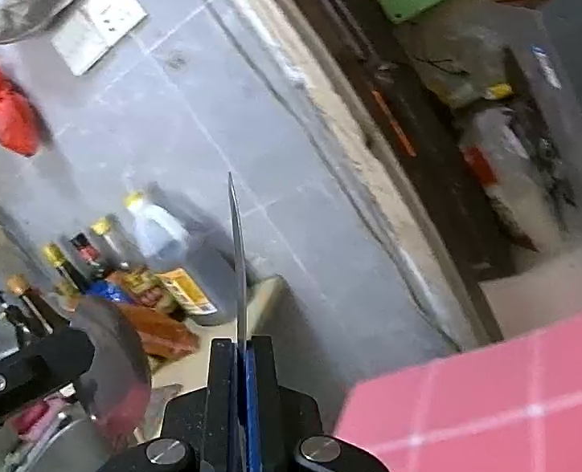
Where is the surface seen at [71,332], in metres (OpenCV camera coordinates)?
(-0.079, 0.036, 0.166)

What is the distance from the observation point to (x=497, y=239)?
1.570 m

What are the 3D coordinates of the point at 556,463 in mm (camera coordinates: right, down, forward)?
(183, 151, 273)

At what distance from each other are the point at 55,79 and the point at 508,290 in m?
1.452

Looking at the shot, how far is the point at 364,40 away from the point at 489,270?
85.0cm

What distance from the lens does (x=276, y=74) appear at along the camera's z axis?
65.4 cm

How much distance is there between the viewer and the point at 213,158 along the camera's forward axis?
745mm

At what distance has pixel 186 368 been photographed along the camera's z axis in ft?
2.391

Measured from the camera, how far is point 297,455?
3.16 inches

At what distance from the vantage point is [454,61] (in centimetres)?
176.2

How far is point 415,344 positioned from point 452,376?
1.417 ft

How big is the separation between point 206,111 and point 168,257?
234mm

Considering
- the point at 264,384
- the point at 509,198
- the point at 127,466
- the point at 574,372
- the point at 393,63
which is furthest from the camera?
the point at 509,198

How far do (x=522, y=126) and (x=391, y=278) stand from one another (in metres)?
1.027

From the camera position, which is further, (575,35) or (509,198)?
(509,198)

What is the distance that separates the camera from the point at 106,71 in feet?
2.320

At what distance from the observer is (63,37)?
2.243ft

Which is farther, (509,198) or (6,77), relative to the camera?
(509,198)

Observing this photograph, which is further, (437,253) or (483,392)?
(437,253)

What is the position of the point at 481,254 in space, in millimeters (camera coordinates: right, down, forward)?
(633, 61, 1552)

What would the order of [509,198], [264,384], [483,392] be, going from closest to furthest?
[264,384] < [483,392] < [509,198]

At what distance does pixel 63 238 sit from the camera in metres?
0.939

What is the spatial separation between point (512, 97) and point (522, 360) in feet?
4.857
